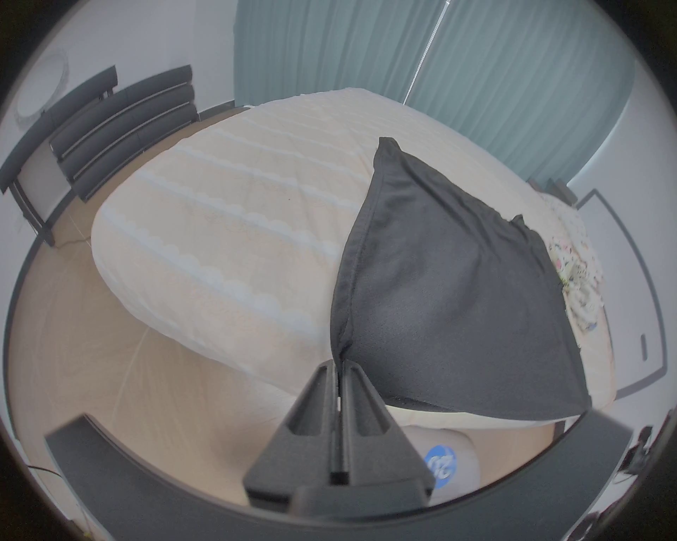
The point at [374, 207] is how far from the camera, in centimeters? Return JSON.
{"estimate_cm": 22}
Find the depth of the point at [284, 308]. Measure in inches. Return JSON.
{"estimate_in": 6}
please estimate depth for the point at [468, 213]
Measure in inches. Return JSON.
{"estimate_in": 10}
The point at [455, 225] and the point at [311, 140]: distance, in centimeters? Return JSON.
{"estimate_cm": 30}
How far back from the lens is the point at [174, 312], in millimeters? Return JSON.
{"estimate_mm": 132}
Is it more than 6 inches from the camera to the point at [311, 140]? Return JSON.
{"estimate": true}
